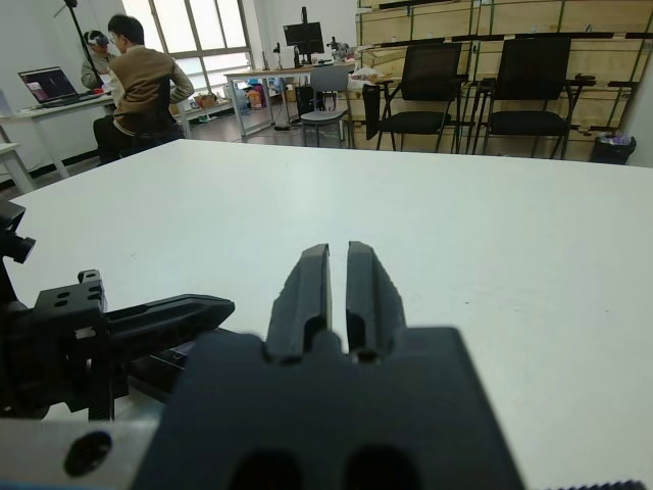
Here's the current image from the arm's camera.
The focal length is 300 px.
the spot at [162, 87] observed depth - 2.14m.
the spot at [611, 107] depth from viewpoint - 1.95m.
the spot at [157, 129] or the spot at [492, 200] nearer camera - The spot at [492, 200].
the spot at [166, 181] distance to camera - 0.61m.
the spot at [568, 129] vs the spot at [325, 41] farther - The spot at [325, 41].
Euclidean distance the spot at [611, 107] to the spot at [166, 181] - 2.68m.
Euclidean distance the spot at [492, 200] to the spot at [568, 129] - 2.01m.
